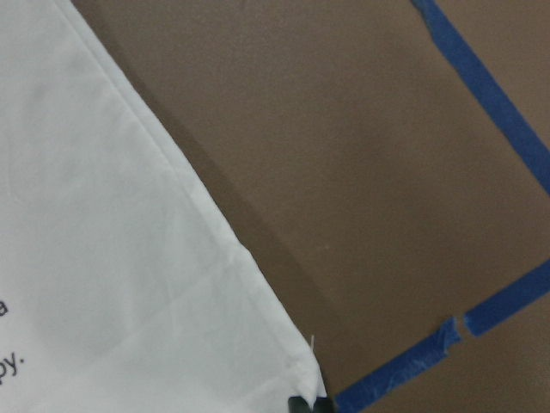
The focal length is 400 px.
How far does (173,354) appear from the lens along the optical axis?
0.543 ft

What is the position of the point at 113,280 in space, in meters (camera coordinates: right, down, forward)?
(-0.069, 0.032, 0.169)

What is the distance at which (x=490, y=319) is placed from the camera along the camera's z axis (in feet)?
0.503

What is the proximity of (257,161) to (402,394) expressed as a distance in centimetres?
11.0

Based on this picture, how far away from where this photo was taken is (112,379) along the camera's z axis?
168mm

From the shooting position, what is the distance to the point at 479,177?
15.6 centimetres

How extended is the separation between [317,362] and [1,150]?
0.166 m

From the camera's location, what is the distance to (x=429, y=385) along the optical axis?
0.508 ft

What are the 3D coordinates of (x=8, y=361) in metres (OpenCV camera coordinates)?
(-0.117, 0.069, 0.173)

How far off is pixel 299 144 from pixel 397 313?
79 mm

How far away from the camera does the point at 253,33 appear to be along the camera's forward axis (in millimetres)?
170

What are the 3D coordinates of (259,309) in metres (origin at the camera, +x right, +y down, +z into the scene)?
(-0.007, 0.042, 0.161)

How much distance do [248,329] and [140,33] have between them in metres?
0.136

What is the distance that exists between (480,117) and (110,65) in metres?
0.157

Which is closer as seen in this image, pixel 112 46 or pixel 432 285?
pixel 432 285

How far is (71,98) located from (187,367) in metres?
0.127

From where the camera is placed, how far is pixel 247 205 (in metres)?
0.167

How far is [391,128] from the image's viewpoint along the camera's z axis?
0.161 meters

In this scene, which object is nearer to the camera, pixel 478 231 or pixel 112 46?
pixel 478 231

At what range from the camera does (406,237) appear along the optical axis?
158 millimetres
